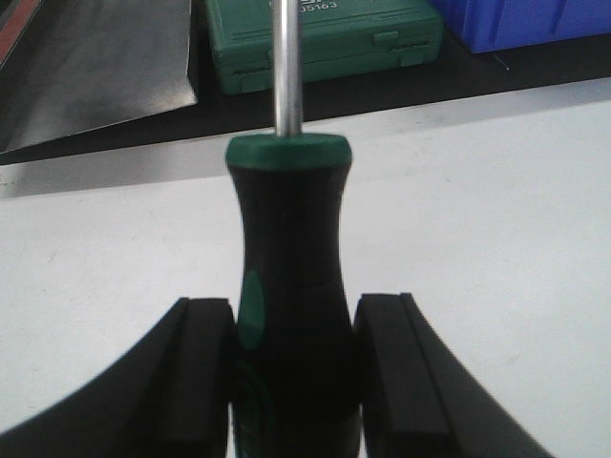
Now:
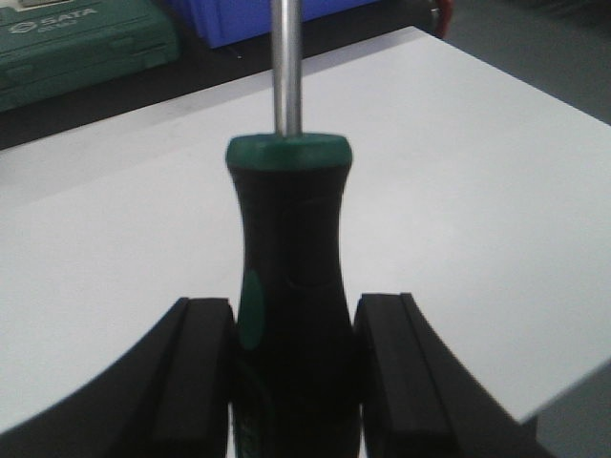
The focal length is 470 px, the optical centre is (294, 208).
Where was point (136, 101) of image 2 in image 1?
[382, 102]
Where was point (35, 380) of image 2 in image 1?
hidden
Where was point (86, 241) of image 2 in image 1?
hidden
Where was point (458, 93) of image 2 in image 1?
out of view
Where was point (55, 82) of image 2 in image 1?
[309, 69]
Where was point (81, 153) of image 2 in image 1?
hidden
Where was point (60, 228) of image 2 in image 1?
hidden
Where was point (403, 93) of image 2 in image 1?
out of view
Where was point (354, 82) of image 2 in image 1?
out of view
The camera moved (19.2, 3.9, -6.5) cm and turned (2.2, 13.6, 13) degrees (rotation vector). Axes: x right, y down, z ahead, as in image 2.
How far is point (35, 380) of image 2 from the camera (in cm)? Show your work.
Same point in image 1: hidden, so can't triangulate
Depth ≈ 44.3 cm
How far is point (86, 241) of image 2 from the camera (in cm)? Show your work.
Same point in image 1: hidden, so can't triangulate
Depth ≈ 57.8 cm
